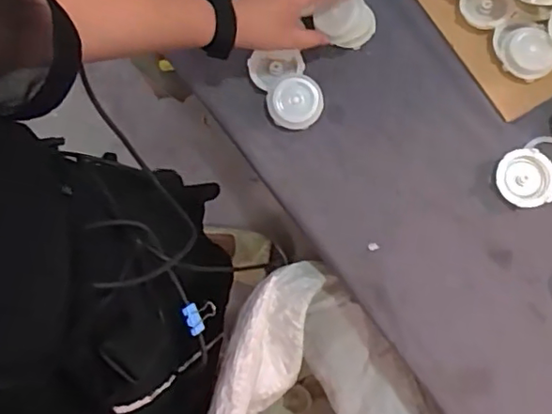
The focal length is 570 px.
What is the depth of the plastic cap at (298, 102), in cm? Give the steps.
Edge pixels: (266, 102), (324, 102)
Real size ≈ 6.2 cm
Size in the image = 324 − 266 = 58 px
Depth = focal length × real size ÷ size in the image = 570 × 6.2 ÷ 58 = 60.9 cm
